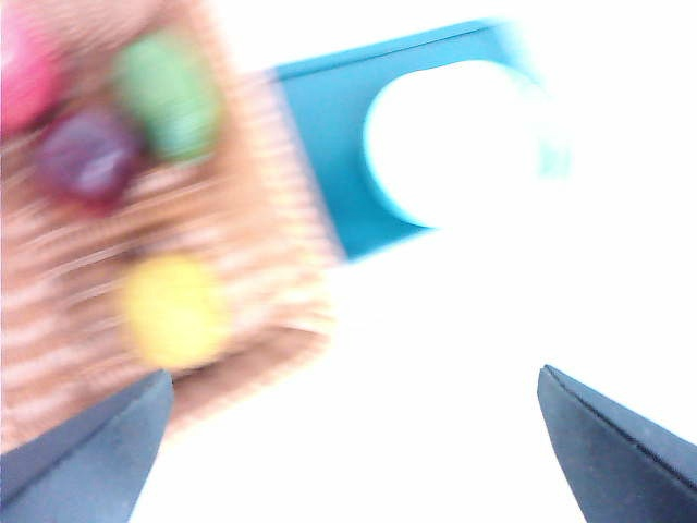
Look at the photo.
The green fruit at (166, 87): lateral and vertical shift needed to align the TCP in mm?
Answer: 112 left, then 65 up
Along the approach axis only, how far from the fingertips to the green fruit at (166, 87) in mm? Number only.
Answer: 202
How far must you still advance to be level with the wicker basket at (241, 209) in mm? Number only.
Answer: 228
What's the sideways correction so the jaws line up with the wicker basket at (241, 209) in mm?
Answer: 81 left
